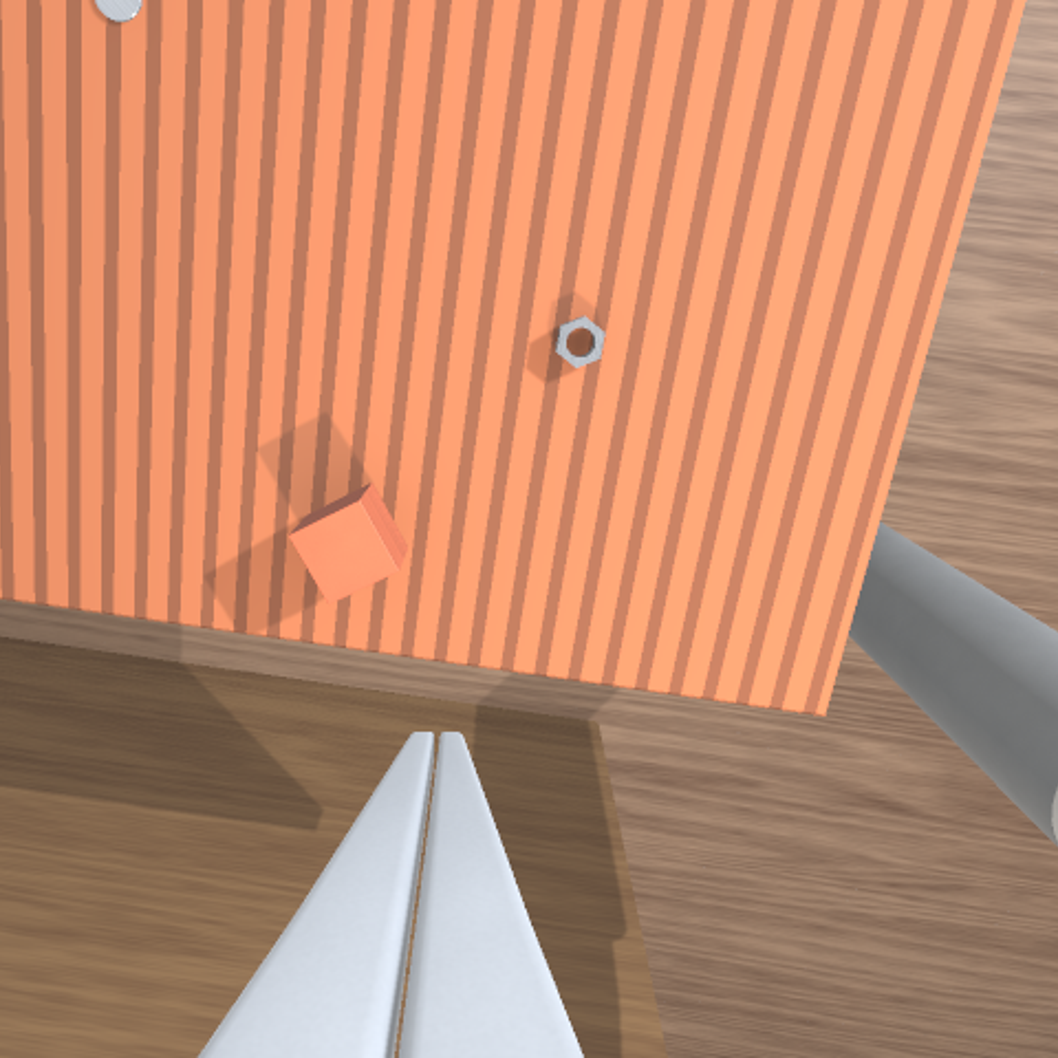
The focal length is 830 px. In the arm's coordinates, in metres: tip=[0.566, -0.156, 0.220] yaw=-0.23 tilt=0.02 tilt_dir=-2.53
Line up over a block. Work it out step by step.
Block: at (349, 543)
Going straight down, the gripper lands at: (483, 451)
Error right in the image ≈ -0.058 m
Error up in the image ≈ -0.033 m
Image right, in the arm's axes = (cos(yaw), sin(yaw)) = (cos(-0.23), sin(-0.23)) = (0.974, -0.228)
Image up, in the arm's axes = (-sin(yaw), cos(yaw)) = (0.228, 0.974)
Move = error right × image right + error up × image up = -0.058 × (0.974, -0.228) + (-0.033) × (0.228, 0.974) = (-0.064, -0.019) m
Goal = tip + move = (0.566, -0.156) + (-0.064, -0.019) = (0.502, -0.175) m
Distance to move = √((-0.064)² + (-0.019)²) = 0.067 m
Lined up already (within 0.02 m)? 0.067 ≥ 0.02, so no
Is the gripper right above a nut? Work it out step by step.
Nut: at (596, 342)
Going straight down, the gripper lands at: (483, 451)
Error right in the image ≈ 0.050 m
Error up in the image ≈ 0.050 m
Image right, in the arm's axes = (cos(yaw), sin(yaw)) = (cos(-0.23), sin(-0.23)) = (0.974, -0.228)
Image up, in the arm's axes = (-sin(yaw), cos(yaw)) = (0.228, 0.974)
Move = error right × image right + error up × image up = 0.050 × (0.974, -0.228) + 0.050 × (0.228, 0.974) = (0.060, 0.037) m
Goal = tip + move = (0.566, -0.156) + (0.060, 0.037) = (0.626, -0.119) m
Distance to move = √(0.060² + 0.037²) = 0.070 m
Lined up (within 0.02 m)? 0.070 ≥ 0.02, so no
